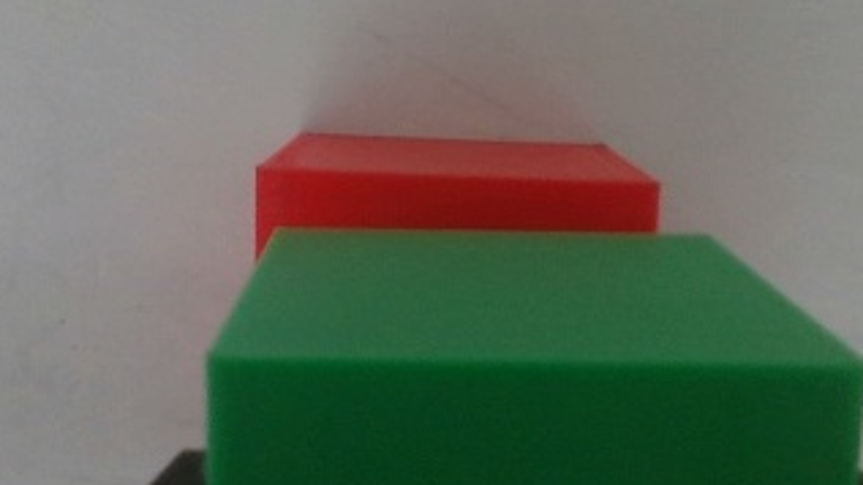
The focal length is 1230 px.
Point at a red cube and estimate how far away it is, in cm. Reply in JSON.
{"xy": [344, 181], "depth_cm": 17.2}
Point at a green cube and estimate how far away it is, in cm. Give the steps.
Position in the image: (537, 415)
Endpoints: (210, 470), (856, 470)
Size in pixels = 856 - 210 = 646 px
Actual size ~ 5.5 cm
Depth = focal length * actual size / size in pixels = 1230 * 5.5 / 646 = 10.5 cm
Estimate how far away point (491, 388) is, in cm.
10.6
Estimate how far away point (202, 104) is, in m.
0.193
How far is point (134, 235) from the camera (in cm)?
19.7
